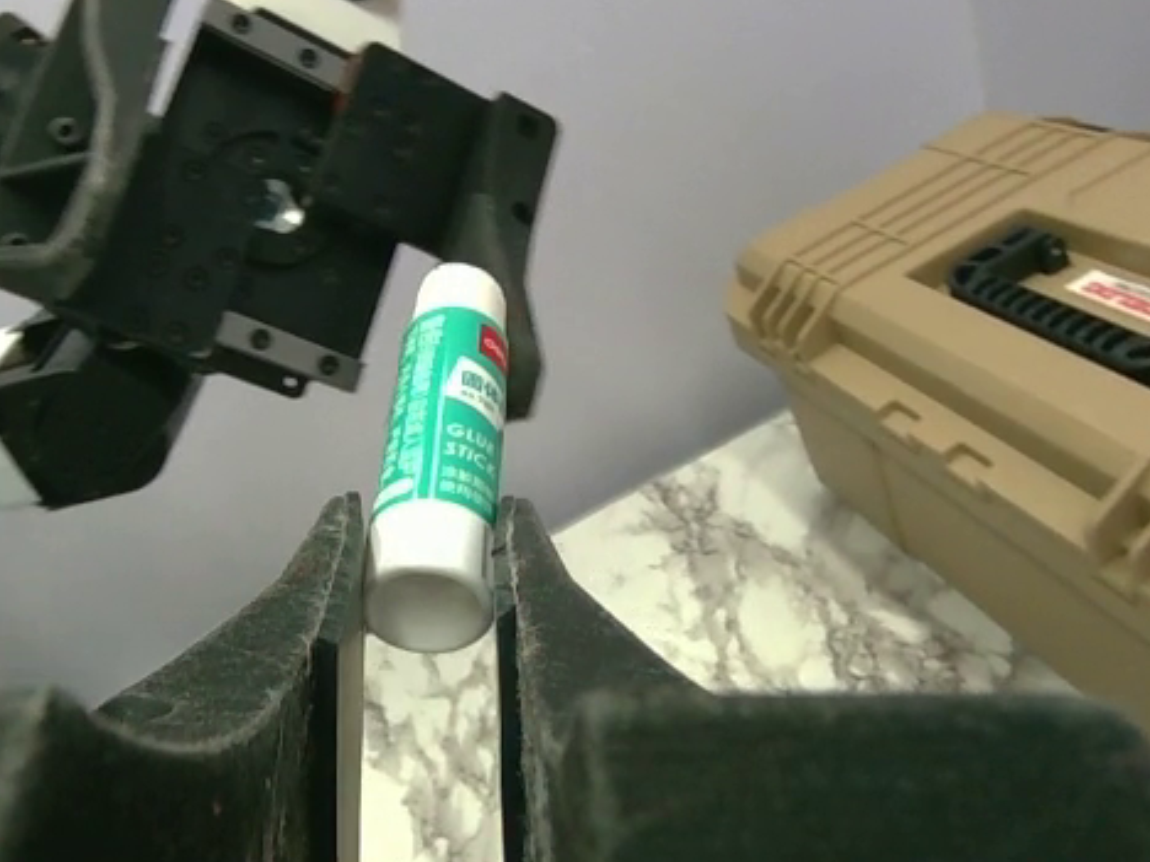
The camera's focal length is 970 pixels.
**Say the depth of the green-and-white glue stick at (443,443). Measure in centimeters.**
14.5

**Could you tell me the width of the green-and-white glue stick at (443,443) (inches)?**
0.7

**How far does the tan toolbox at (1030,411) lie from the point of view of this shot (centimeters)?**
41.3

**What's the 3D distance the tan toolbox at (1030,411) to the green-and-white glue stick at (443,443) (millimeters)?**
361

